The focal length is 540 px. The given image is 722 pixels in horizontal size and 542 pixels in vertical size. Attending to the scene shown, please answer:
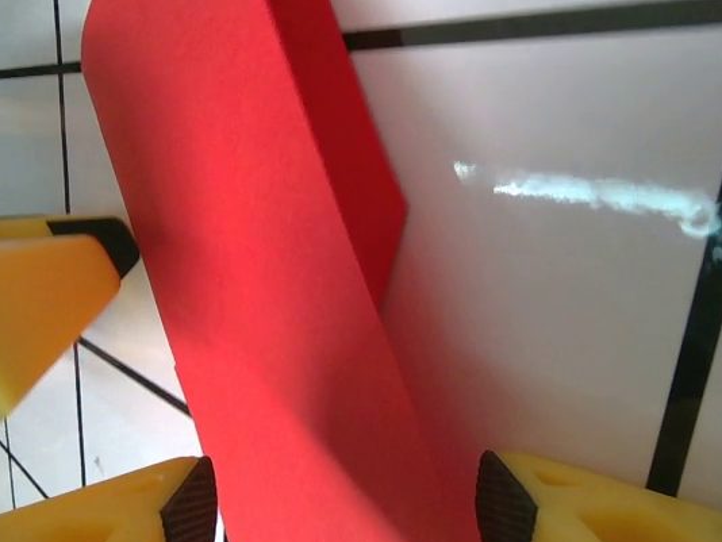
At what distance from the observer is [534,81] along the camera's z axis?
0.271 feet

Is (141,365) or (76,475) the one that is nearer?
(141,365)

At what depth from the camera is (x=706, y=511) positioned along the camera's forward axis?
0.068 m

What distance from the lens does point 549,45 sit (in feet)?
0.264

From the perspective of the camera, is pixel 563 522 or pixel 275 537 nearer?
pixel 563 522

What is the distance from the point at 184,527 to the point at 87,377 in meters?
0.152

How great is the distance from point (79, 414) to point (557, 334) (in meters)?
0.203

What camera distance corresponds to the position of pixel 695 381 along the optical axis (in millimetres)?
74

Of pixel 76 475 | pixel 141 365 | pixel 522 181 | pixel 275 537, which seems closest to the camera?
pixel 522 181

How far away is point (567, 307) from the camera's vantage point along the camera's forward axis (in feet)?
0.274

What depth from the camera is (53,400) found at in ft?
0.759

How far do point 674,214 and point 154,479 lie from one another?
0.083m

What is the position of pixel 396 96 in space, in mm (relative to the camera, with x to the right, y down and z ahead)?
(6, -32, 98)

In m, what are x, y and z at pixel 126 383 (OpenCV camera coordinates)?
(-0.083, 0.040, 0.183)

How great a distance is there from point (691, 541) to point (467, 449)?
0.041m

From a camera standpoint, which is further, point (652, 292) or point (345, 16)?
point (345, 16)

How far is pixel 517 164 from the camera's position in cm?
8.6

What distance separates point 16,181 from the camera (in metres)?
0.224

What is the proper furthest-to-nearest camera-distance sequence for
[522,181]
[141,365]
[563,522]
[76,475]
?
[76,475] → [141,365] → [522,181] → [563,522]

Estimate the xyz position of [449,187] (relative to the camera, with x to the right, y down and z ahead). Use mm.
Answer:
(15, -14, 94)

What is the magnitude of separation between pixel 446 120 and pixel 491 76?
0.010 metres

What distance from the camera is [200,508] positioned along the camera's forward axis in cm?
8.3
